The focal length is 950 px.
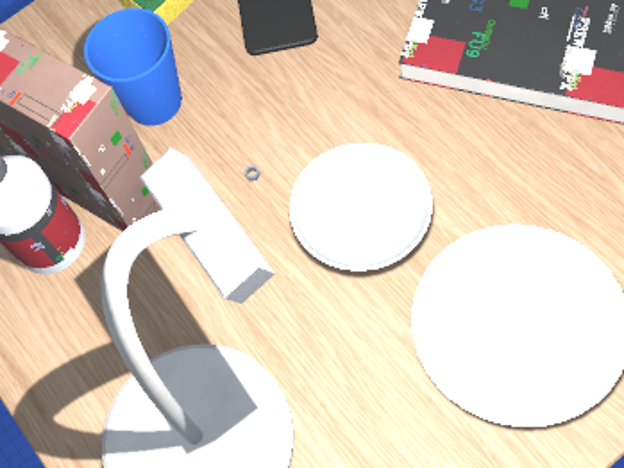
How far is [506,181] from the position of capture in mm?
865

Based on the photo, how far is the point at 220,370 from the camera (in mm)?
801

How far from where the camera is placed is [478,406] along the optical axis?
30.39 inches

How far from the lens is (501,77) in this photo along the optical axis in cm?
87.9

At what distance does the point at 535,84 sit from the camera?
2.860ft

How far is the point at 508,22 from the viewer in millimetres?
903

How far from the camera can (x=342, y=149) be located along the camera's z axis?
0.859m

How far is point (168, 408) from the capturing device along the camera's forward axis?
0.677 m
